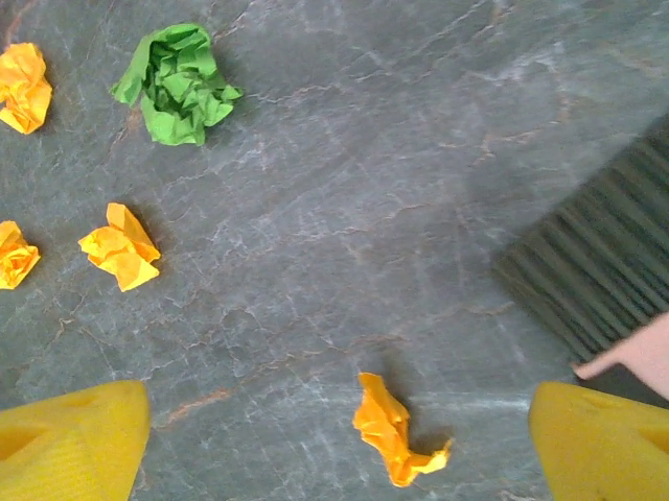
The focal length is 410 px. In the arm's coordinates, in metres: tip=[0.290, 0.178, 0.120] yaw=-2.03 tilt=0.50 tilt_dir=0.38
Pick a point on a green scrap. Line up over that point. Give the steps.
Green scrap: pixel (176, 84)
Spot straight below the gripper: (424, 296)
Error right in the image ≈ -0.115 m
Error up in the image ≈ 0.099 m
Image right, in the arm's axes = (cos(yaw), sin(yaw)) = (cos(-2.03), sin(-2.03)) = (-0.443, -0.896)
Image up, in the arm's axes = (-sin(yaw), cos(yaw)) = (0.896, -0.443)
Move = error right × image right + error up × image up = -0.115 × (-0.443, -0.896) + 0.099 × (0.896, -0.443) = (0.140, 0.059) m
New position = tip + move = (0.290, 0.178) + (0.140, 0.059) = (0.430, 0.237) m
Distance to move = √(0.140² + 0.059²) = 0.152 m
Already lined up (within 0.02 m)? 0.152 ≥ 0.02, so no
